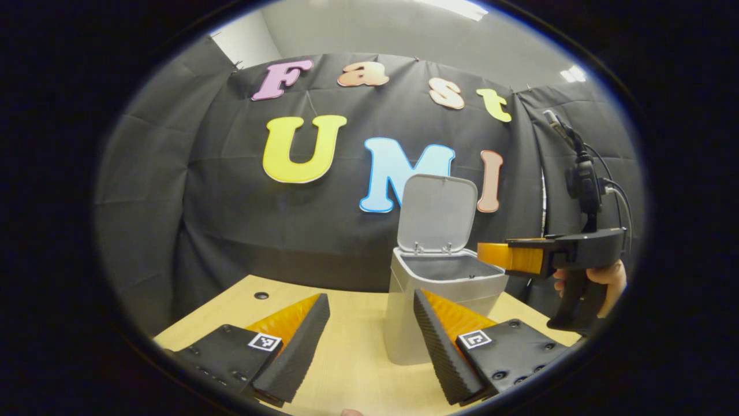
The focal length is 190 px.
Which is farther away in this picture, the spot at (311, 315) or the spot at (347, 93)?
spot at (347, 93)
How far is the spot at (308, 239) away from the spot at (325, 196)? Answer in centimeters. Just the number.
19.9
need distance the spot at (311, 315) to the spot at (295, 274)
Answer in centimeters. Just the number.
68.0
